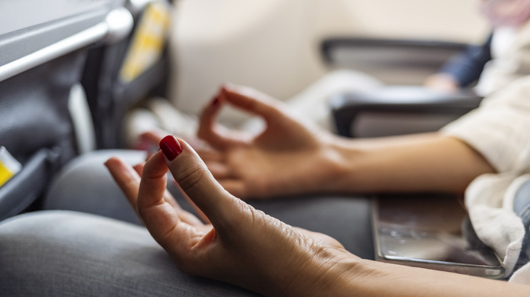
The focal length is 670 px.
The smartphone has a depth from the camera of 58.2 centimeters.
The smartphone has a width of 6.6 centimeters.
